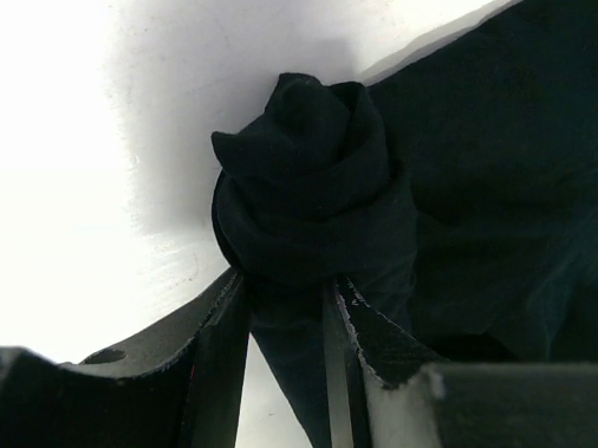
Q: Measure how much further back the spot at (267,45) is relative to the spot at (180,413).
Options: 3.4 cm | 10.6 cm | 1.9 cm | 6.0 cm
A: 6.0 cm
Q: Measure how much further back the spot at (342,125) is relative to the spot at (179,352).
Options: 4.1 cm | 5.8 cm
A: 5.8 cm
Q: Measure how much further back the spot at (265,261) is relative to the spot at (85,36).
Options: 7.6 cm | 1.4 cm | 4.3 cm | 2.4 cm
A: 2.4 cm
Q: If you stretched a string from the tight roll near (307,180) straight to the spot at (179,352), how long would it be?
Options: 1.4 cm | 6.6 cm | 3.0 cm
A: 6.6 cm
